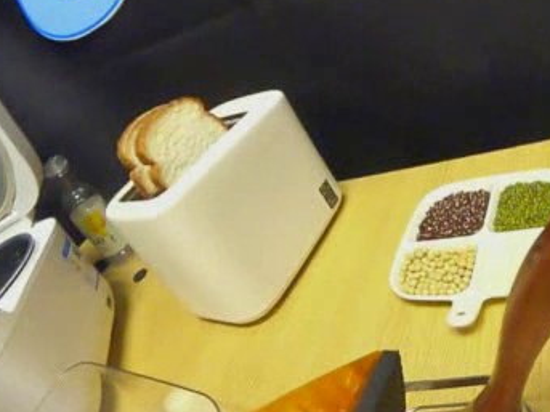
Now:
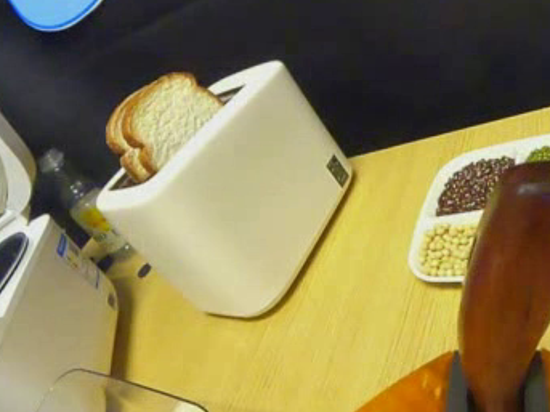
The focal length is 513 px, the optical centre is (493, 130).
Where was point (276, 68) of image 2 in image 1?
[276, 97]
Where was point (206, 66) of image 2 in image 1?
[209, 88]
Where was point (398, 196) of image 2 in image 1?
[382, 220]
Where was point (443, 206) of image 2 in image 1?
[423, 231]
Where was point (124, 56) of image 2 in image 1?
[129, 70]
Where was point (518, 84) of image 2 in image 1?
[500, 119]
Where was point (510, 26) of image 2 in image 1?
[495, 65]
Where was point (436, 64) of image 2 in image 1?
[425, 98]
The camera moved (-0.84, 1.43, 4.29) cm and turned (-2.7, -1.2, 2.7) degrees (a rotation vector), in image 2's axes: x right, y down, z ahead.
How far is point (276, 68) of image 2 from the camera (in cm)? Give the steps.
In image 1: (276, 97)
Lens distortion: too large to triangulate
Depth by eye ~ 43.8 cm
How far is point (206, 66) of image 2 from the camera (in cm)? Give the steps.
In image 1: (209, 88)
Lens distortion: too large to triangulate
Depth by eye ~ 61.3 cm
